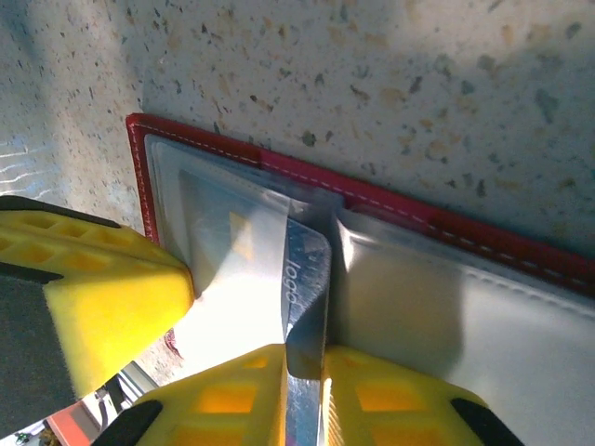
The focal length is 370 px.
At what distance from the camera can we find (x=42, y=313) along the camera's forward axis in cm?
8.8

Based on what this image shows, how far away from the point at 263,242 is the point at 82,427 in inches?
27.16

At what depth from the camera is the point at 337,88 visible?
0.221 ft

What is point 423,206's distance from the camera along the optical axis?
0.064 meters

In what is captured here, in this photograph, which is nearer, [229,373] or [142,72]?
[229,373]

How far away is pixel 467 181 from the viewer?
59 mm

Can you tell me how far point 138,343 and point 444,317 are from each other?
8.6 cm

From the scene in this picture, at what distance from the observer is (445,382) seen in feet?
0.227

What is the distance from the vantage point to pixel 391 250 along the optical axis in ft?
0.217

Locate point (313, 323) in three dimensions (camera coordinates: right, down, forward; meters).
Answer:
(0.003, 0.022, 0.083)

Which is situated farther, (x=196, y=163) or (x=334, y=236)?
(x=196, y=163)

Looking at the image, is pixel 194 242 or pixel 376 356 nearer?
pixel 376 356

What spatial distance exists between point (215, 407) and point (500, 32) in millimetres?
79

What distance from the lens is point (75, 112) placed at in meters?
0.153

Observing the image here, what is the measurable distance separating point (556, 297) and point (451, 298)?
15 millimetres

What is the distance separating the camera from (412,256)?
0.064m

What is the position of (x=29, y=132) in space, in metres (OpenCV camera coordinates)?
(-0.155, -0.054, 0.208)
